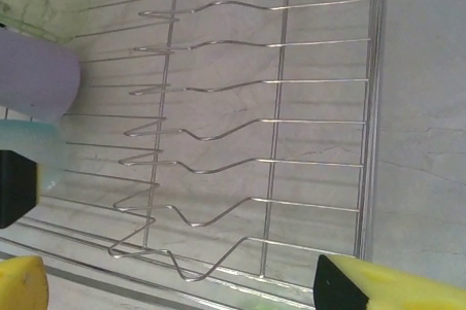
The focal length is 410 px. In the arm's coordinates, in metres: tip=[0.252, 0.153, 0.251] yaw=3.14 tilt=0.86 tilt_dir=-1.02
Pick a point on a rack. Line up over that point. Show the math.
Rack: at (219, 127)
Going straight down, the gripper lands at: (355, 238)
Gap right in the image ≈ -0.104 m
Gap up in the image ≈ 0.097 m
Image right, in the arm's axes = (cos(yaw), sin(yaw)) = (cos(3.14), sin(3.14)) = (-1.000, 0.002)
Image up, in the arm's axes = (-sin(yaw), cos(yaw)) = (-0.002, -1.000)
Move = gap right × image right + gap up × image up = -0.104 × (-1.000, 0.002) + 0.097 × (-0.002, -1.000) = (0.104, -0.097) m
Goal = tip + move = (0.252, 0.153) + (0.104, -0.097) = (0.356, 0.056) m
Distance to move = √(0.104² + (-0.097)²) = 0.142 m
Lined up to begin with (within 0.02 m)? 0.142 ≥ 0.02, so no
